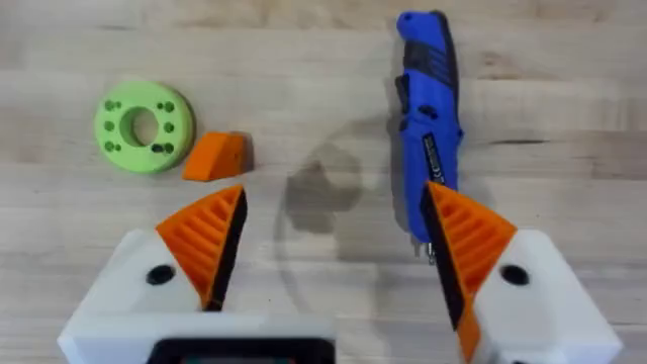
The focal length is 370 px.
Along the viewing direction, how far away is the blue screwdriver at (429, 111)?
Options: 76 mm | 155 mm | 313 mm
313 mm
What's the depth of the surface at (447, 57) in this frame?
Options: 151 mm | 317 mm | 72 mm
317 mm
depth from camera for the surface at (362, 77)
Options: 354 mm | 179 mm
354 mm
